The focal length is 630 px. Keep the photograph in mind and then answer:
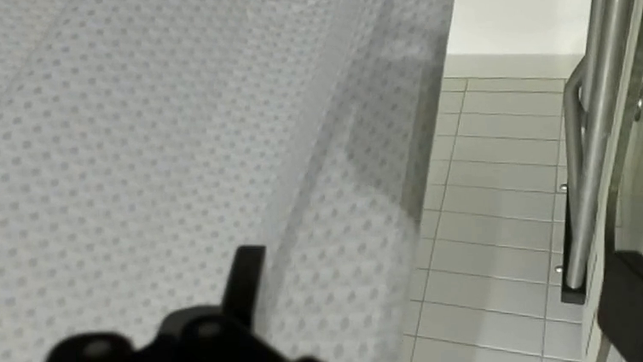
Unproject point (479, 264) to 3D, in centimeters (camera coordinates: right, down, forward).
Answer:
(34.5, 18.2, 135.5)

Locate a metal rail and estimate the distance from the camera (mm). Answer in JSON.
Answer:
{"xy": [605, 96], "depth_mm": 743}

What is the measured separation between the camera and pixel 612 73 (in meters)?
0.719

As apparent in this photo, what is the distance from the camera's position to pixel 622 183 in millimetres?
823

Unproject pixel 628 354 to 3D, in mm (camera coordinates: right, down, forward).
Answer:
(72, 41, 145)

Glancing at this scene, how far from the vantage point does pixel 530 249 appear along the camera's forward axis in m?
1.331

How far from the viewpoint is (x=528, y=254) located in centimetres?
132.6

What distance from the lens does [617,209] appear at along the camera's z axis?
82.9cm

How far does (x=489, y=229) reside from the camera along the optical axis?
4.592 ft

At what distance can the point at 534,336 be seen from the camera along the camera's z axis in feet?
3.975

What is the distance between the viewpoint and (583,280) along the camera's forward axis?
1.070 m

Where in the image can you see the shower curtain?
(117,113)

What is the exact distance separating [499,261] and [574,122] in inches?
14.82
